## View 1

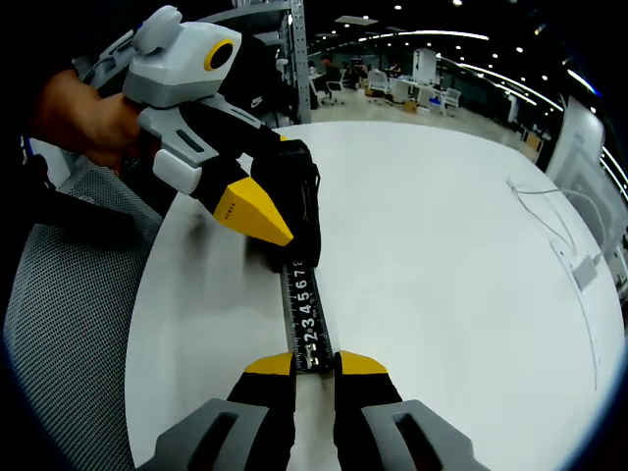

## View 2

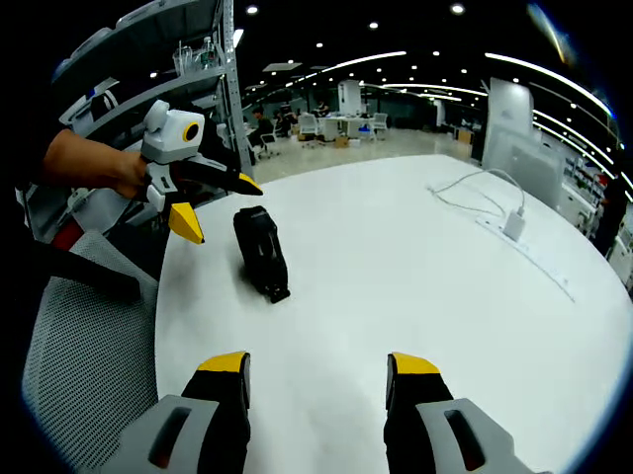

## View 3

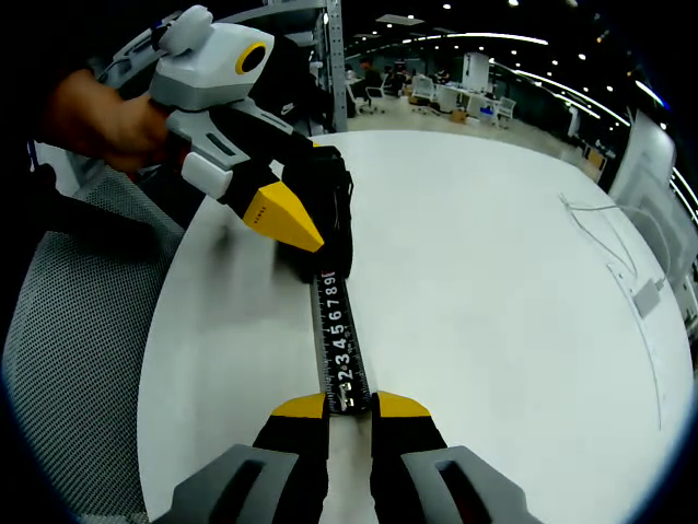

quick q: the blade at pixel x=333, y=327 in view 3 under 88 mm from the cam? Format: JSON {"estimate": false}
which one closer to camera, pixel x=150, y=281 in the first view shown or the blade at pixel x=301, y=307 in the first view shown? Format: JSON {"estimate": "blade at pixel x=301, y=307 in the first view shown"}
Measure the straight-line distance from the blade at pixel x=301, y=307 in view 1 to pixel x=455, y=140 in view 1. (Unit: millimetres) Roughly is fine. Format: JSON {"estimate_mm": 559}
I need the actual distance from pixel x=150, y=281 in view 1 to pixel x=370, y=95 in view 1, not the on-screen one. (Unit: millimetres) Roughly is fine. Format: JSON {"estimate_mm": 4419}
